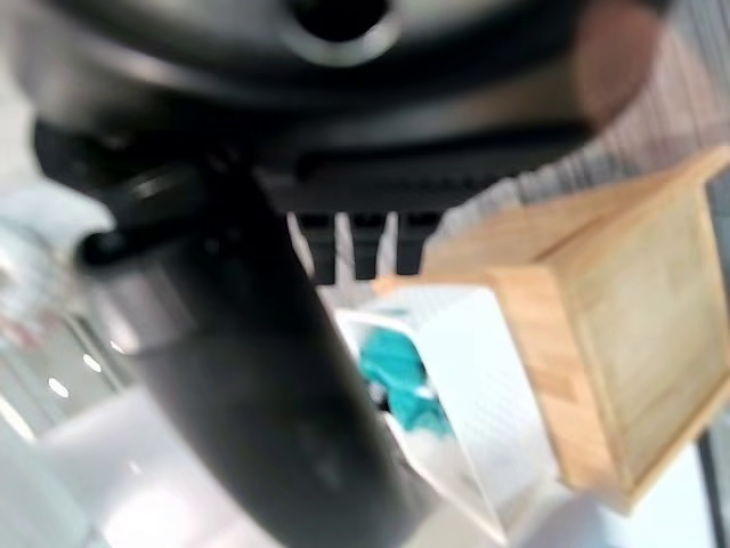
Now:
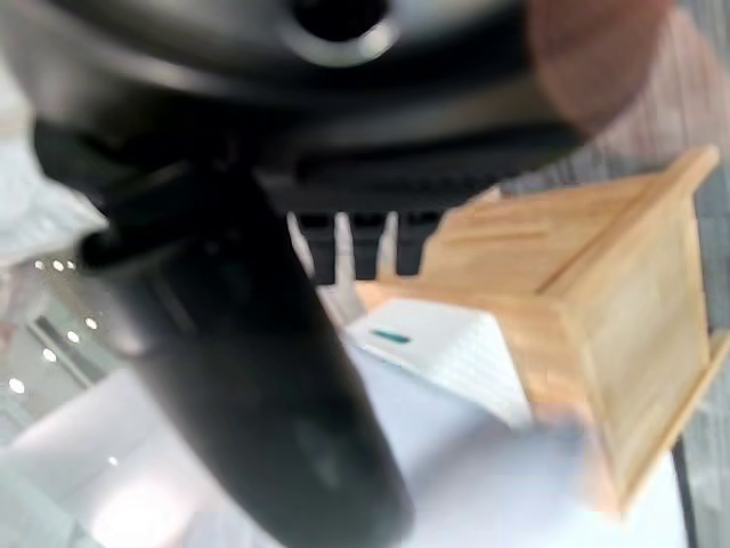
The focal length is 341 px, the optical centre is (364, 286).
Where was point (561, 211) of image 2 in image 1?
[572, 206]
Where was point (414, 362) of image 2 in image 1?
[411, 321]
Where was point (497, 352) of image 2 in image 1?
[497, 326]
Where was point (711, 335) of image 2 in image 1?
out of view
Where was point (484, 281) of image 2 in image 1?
[487, 259]
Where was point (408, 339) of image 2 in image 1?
[411, 308]
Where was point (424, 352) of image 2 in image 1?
[422, 314]
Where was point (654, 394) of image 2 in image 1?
[668, 387]
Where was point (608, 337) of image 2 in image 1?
[609, 313]
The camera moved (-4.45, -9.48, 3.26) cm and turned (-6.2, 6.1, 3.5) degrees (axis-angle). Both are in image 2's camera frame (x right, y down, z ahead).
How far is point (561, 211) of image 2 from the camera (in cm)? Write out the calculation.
Match in image 1: (572, 206)
Lens distortion: small
Without the rotation = (572, 206) rotated by (6.2, -6.1, -3.5) degrees = (525, 160)
Disparity in y = 160 - 211 = -51 px
Pixels from centre = 160 - 286 = -126 px
Depth = (focal length · move down - pixels from centre · move ahead) / disparity = (341 · (-9.48) - (-126) · 3.26) / (-51) = (-3232.68 - (-410.76)) / (-51) = -2821.92 / (-51) = 55.3 cm
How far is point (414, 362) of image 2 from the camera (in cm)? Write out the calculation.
Match in image 1: (411, 321)
Lens distortion: small
Without the rotation = (411, 321) rotated by (6.2, -6.1, -3.5) degrees = (375, 282)
Disparity in y = 282 - 362 = -80 px
Pixels from centre = 282 - 286 = -4 px
Depth = (focal length · move down - pixels from centre · move ahead) / disparity = (341 · (-9.48) - (-4) · 3.26) / (-80) = (-3232.68 - (-13.04)) / (-80) = -3219.64 / (-80) = 40.2 cm
